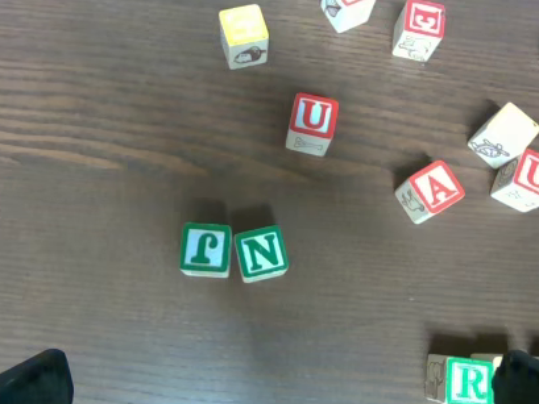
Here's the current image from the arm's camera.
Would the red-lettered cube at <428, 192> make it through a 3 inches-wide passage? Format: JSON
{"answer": true}

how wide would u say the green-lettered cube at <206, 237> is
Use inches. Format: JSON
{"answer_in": 1.2}

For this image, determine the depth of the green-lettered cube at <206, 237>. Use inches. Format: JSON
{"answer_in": 10.5}

